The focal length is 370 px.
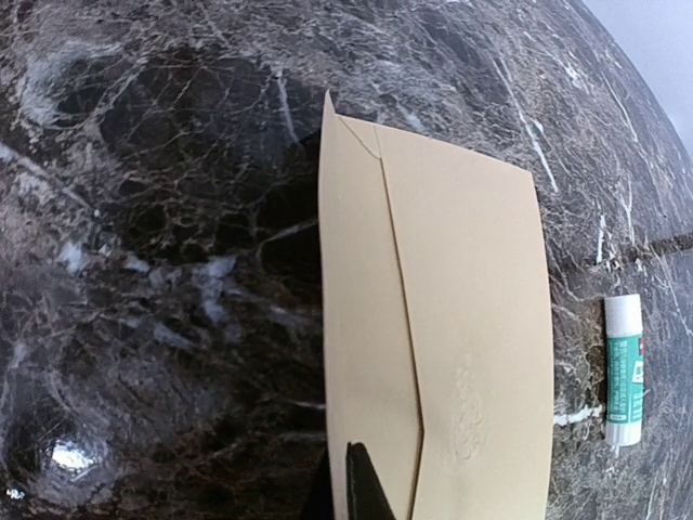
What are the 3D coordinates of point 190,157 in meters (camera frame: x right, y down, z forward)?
(-0.045, -0.032, 0.105)

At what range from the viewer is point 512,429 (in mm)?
132

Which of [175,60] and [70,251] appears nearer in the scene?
[70,251]

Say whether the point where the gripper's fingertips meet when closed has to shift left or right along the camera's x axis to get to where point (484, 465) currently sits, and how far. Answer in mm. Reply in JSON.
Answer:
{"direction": "right", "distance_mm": 55}

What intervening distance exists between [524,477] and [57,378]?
0.180m

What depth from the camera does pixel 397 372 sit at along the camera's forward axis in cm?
11.6

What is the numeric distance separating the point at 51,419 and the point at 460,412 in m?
0.133

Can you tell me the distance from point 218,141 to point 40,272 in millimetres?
67

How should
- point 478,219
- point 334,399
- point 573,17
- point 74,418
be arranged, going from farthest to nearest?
point 573,17 → point 478,219 → point 334,399 → point 74,418

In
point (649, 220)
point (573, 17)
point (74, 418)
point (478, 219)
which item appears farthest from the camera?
point (573, 17)

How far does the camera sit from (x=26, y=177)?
0.082 m

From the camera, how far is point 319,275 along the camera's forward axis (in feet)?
0.376

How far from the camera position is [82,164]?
91mm

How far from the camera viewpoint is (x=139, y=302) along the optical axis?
0.301 ft

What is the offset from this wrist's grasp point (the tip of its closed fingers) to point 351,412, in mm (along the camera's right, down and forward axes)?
(2, -8, 15)

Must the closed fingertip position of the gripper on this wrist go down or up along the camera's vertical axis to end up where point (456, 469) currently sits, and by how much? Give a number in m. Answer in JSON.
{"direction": "down", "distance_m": 0.023}

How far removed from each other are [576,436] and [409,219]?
15.2 centimetres

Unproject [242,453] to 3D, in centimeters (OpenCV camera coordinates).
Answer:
(-2.7, 5.5, 9.5)

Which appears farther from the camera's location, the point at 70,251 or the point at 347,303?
the point at 347,303

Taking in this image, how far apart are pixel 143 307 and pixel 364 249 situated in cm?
7.0

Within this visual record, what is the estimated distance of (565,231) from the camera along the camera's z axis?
0.177 m

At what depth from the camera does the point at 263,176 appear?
113mm

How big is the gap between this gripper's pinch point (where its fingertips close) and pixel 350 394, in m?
0.021

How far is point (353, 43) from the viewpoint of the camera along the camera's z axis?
14.0 centimetres

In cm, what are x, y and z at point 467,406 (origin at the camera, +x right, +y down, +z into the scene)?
(4.8, 5.3, 12.4)

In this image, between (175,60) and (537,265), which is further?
(537,265)
